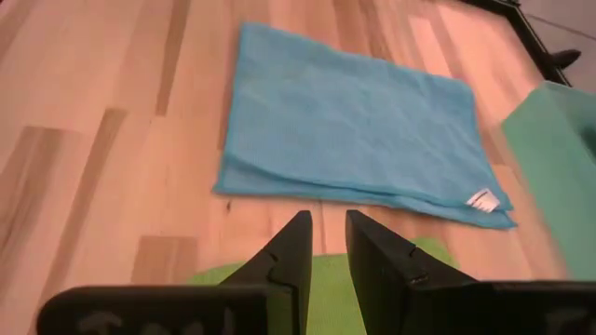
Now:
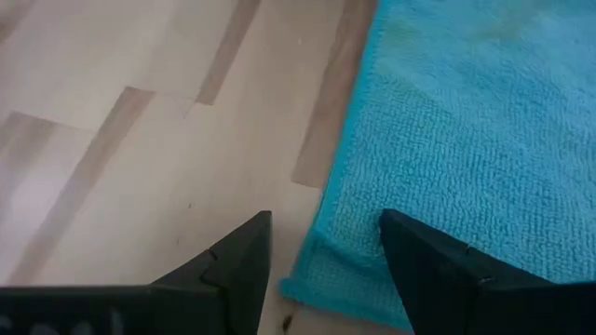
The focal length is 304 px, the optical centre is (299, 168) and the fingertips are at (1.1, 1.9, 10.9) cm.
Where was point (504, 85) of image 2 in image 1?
[300, 100]
